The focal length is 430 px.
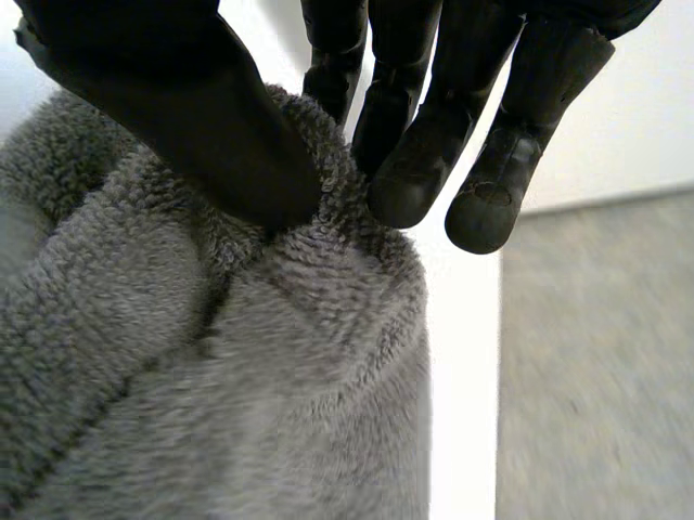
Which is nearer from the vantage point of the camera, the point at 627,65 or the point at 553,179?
the point at 627,65

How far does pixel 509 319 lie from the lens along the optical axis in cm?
69.2

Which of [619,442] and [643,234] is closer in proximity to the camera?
[619,442]

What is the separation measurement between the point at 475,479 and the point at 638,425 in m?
0.221

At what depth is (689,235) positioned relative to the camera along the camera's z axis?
2.071 feet

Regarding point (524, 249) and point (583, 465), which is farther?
point (524, 249)

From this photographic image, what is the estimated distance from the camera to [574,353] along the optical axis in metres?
0.609

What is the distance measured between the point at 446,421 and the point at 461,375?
0.076 metres

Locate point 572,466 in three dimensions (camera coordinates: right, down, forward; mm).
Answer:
(286, 263, 529)

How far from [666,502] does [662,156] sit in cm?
46.9

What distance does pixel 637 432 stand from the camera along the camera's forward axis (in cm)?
51.7

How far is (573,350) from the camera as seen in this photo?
2.008ft

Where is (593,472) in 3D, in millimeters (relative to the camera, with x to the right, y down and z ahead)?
(305, 264, 514)

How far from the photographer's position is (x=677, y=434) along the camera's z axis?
498 mm

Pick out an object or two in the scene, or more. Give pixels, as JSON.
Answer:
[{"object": "fluffy towel", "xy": [218, 379]}]

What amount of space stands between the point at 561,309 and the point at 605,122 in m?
0.282

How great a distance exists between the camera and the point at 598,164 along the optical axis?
669 mm

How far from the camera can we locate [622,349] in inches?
22.87
